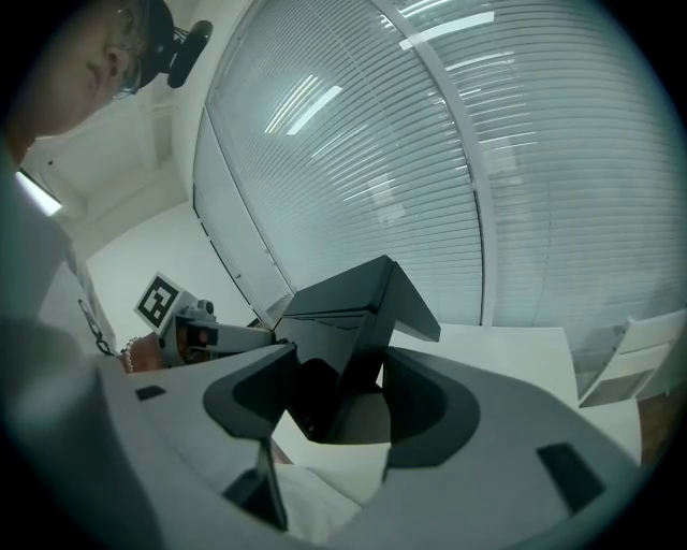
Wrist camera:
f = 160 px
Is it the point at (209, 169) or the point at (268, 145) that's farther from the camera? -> point at (209, 169)
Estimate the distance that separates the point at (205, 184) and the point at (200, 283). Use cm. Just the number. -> 168.5
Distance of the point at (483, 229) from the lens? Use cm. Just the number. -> 30.7
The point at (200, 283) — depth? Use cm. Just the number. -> 209.3
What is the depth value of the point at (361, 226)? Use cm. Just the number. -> 55.3
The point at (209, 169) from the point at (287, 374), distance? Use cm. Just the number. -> 166.1
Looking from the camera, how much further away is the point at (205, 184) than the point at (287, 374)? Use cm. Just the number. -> 107.2
